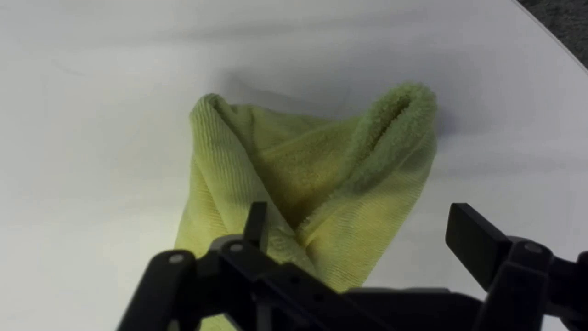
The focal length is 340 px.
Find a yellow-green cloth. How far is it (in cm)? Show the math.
Location: (336, 171)
Opposite edges: (191, 166), (420, 191)
Apparent size = √((420 − 191)² + (191 − 166)²) = 230 px
Actual size ≈ 13.2 cm
Distance from the camera = focal length × actual size / apparent size = 340 × 13.2 / 230 = 19.5 cm
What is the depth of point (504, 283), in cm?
9.0
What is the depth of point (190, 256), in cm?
10.9
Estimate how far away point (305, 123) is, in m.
0.21
